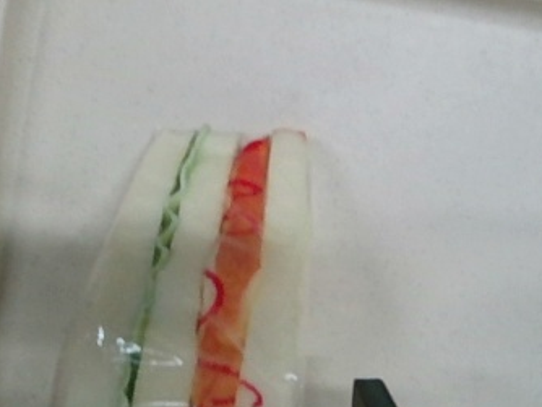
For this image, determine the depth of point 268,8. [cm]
20.2cm from the camera.

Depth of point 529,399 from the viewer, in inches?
Somewhere near 8.2in.

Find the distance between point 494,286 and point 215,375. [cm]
About 10.3cm, straight-line.

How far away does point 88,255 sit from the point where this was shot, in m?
The camera is 0.205m from point 88,255.

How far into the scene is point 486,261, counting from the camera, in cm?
20.7cm from the camera.

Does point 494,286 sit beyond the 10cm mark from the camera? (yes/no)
yes

